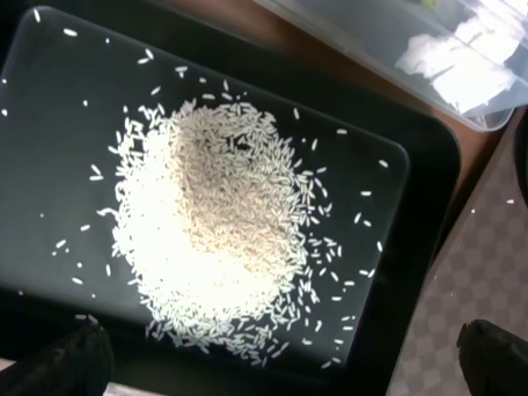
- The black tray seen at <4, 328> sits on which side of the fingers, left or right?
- left
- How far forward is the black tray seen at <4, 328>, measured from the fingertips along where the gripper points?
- approximately 81 millimetres
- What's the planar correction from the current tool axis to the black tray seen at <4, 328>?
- 150 millimetres to the left, 74 millimetres down
